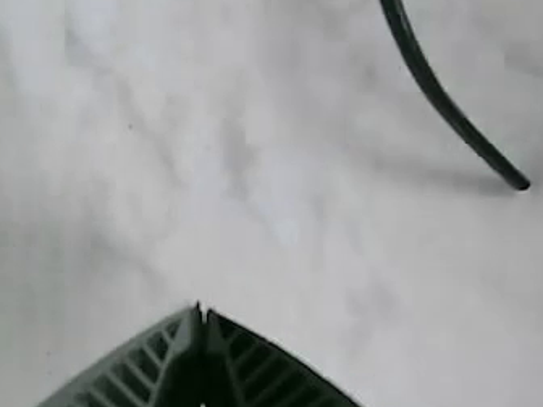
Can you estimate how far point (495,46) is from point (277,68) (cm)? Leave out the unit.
5.3
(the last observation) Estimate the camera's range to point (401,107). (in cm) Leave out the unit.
18.0
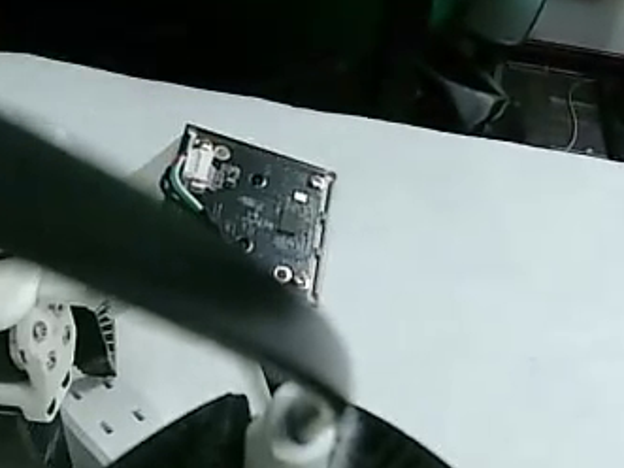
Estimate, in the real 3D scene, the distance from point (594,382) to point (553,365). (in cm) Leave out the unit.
1.8
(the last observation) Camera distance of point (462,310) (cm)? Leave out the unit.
37.8
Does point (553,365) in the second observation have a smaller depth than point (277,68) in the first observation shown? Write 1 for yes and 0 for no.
0
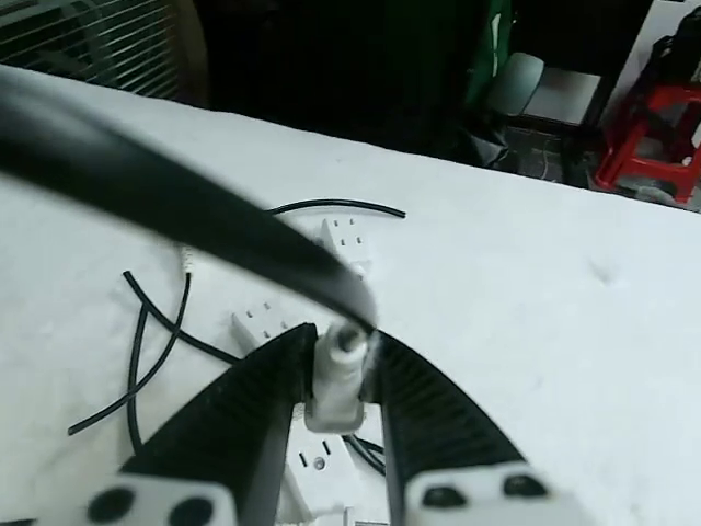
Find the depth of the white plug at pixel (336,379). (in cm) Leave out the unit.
12.2
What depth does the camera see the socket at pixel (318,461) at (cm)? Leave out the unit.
23.4
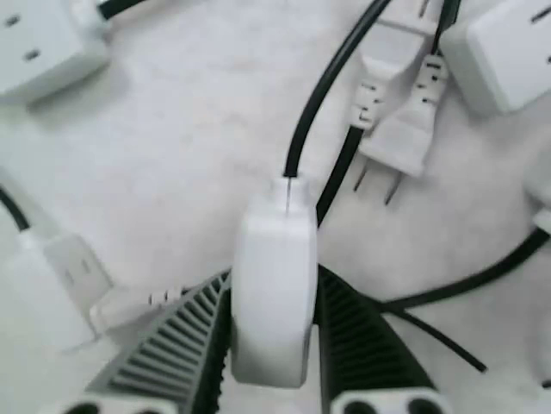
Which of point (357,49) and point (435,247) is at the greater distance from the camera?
point (435,247)
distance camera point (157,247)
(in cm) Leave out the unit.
17.7
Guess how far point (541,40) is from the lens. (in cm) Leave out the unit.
10.7
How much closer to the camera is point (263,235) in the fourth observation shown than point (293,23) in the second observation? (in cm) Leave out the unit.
65.1
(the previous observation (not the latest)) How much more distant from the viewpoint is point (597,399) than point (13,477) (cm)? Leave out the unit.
6.5
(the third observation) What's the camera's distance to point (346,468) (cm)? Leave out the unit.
23.4
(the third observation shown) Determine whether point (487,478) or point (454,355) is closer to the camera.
point (487,478)
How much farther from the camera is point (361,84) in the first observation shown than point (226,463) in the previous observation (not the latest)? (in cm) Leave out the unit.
9.8
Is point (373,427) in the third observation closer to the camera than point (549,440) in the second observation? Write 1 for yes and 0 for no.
1
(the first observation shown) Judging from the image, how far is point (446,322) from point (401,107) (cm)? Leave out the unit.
5.4
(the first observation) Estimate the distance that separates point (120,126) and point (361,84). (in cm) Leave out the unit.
6.3
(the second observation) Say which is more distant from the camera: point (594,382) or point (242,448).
point (594,382)
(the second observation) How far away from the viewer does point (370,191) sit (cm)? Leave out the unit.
44.6
